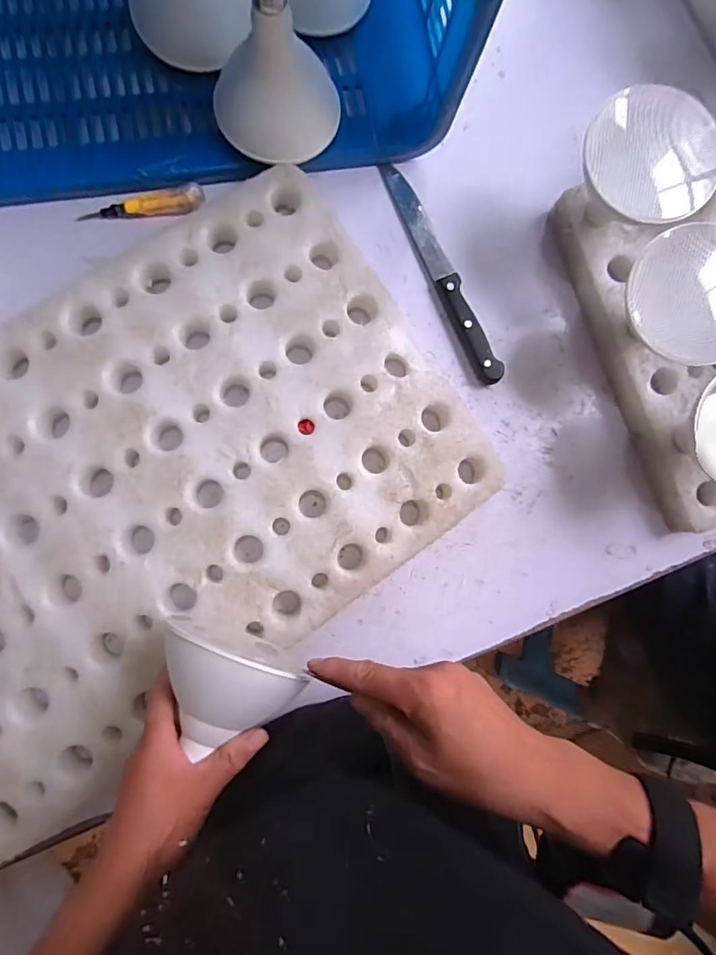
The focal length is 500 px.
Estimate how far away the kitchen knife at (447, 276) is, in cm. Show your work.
Edges: (386, 163), (495, 384)
True size across the view ≈ 24.7 cm
Apparent size = √((495 - 386)² + (384 - 163)²) = 246 px
Distance = focal length · true size / apparent size = 500 · 24.7 / 246 = 50.2 cm
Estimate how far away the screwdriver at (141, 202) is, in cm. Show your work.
Edges: (79, 221), (204, 195)
True size across the view ≈ 11.9 cm
Apparent size = √((204 - 79)² + (221 - 195)²) = 128 px
Distance = focal length · true size / apparent size = 500 · 11.9 / 128 = 46.5 cm
